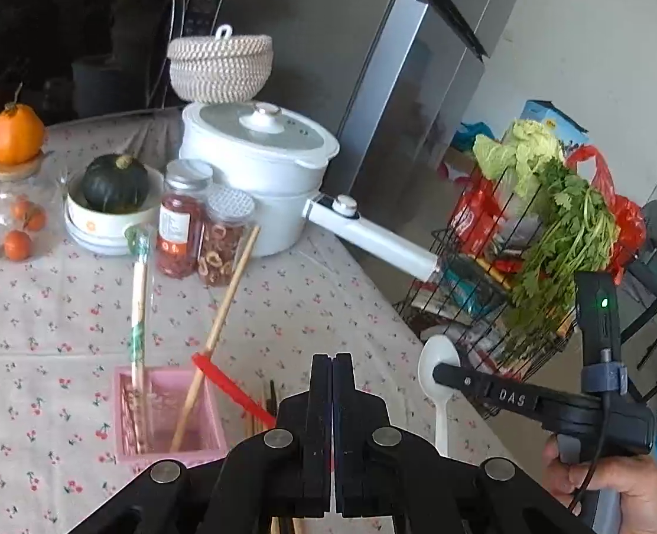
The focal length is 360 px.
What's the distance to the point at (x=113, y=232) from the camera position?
Roughly 0.401 m

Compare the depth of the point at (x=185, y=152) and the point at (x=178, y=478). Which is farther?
The point at (x=185, y=152)

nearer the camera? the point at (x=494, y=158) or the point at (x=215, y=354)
The point at (x=215, y=354)

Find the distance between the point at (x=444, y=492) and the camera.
Roughly 0.057 m

